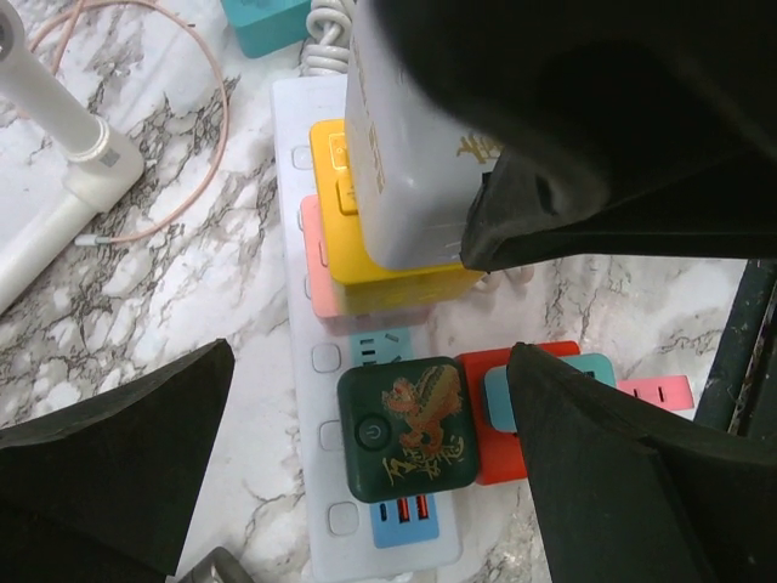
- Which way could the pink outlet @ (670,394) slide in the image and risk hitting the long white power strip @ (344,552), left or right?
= left
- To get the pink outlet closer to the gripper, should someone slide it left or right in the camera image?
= left
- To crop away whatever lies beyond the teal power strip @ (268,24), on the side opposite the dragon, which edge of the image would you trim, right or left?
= left
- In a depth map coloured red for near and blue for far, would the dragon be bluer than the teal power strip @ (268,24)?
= no
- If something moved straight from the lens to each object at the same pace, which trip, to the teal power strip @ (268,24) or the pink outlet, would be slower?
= the teal power strip
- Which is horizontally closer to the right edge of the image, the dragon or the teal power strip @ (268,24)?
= the dragon
